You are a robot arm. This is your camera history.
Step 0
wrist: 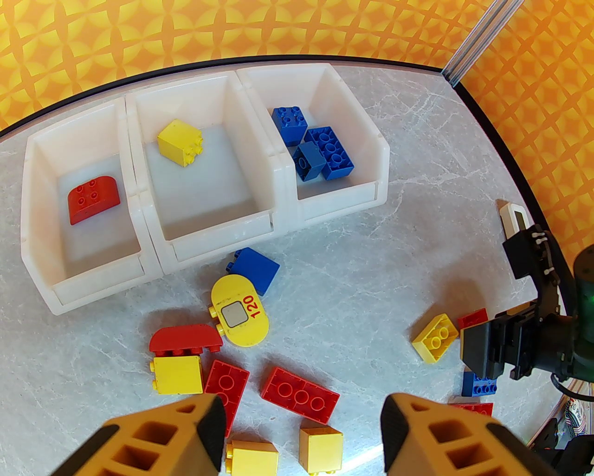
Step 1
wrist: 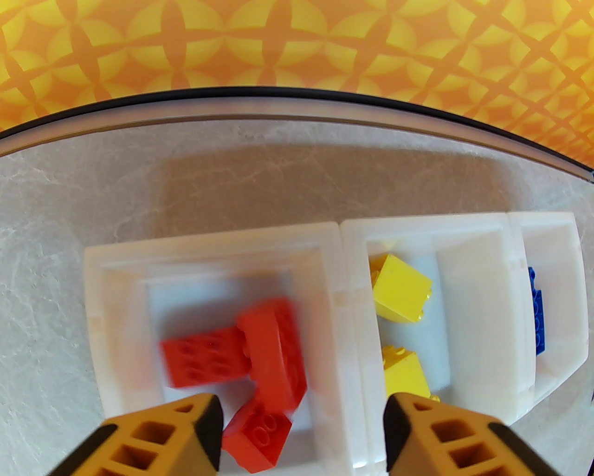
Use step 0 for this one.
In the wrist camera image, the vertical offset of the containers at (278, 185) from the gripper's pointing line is 12 millimetres up.
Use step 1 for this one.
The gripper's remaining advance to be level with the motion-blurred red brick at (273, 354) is 59 millimetres.
